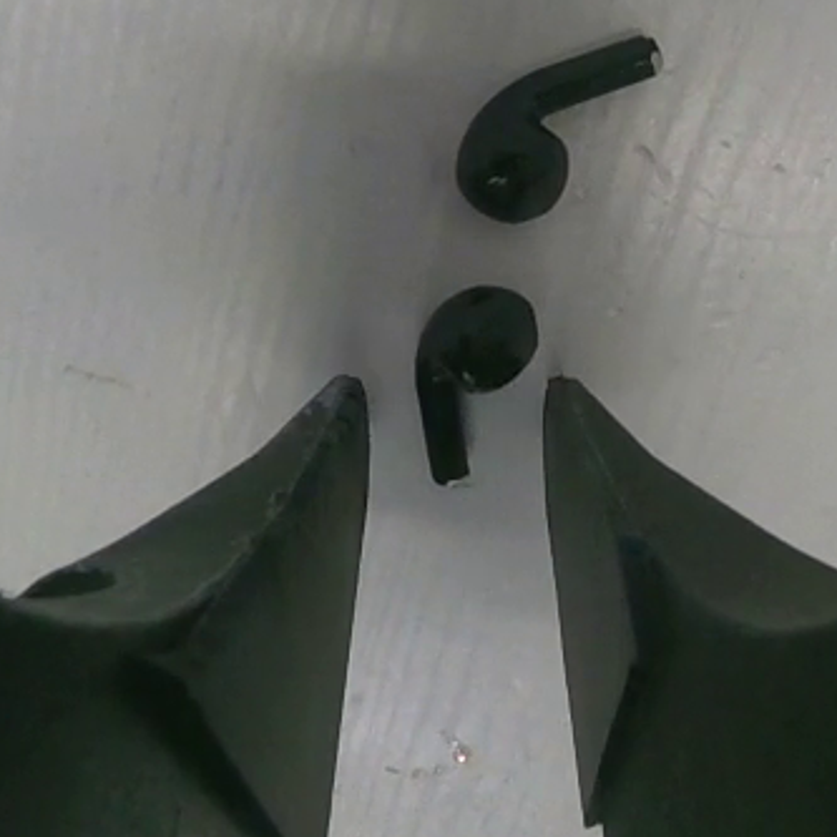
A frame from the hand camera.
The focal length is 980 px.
Query: What lateral offset do the fingertips have to make up to be aligned with the black earbud seen at 476,345 in cm?
Result: 0.3 centimetres to the right
